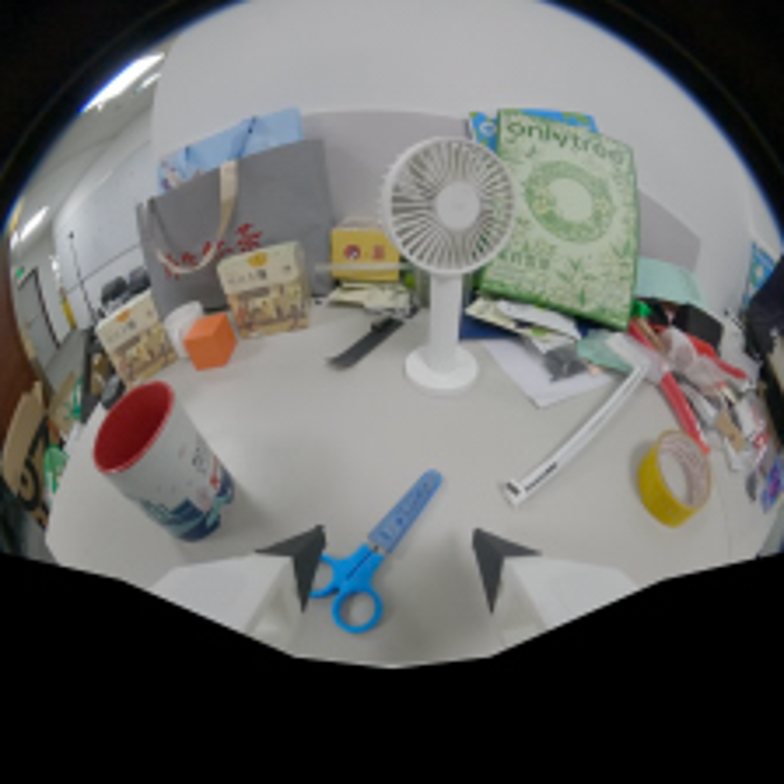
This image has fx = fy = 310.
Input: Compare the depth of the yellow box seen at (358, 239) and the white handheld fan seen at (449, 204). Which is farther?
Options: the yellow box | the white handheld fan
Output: the yellow box
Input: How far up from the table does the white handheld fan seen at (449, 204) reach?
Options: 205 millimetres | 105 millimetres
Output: 205 millimetres
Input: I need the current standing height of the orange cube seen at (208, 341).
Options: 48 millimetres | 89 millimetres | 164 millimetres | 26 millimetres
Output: 48 millimetres
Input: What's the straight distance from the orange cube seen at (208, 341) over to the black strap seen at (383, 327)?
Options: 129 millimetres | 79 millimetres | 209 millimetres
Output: 209 millimetres
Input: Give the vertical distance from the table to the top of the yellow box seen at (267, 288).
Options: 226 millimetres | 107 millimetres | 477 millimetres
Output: 107 millimetres
